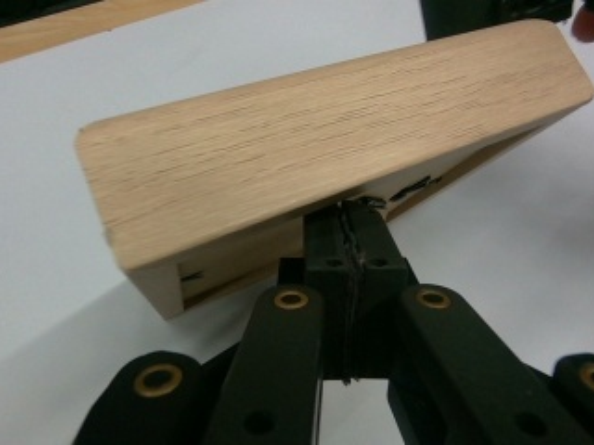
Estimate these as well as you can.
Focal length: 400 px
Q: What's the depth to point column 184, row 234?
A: Somewhere near 2.7in.
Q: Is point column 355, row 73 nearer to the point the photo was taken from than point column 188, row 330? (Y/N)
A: Y
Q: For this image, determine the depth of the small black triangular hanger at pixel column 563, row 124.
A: I can't answer that: there isn't a small black triangular hanger in the photo.
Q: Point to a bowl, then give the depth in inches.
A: I'd need a view that shows the bowl, and this one doesn't.
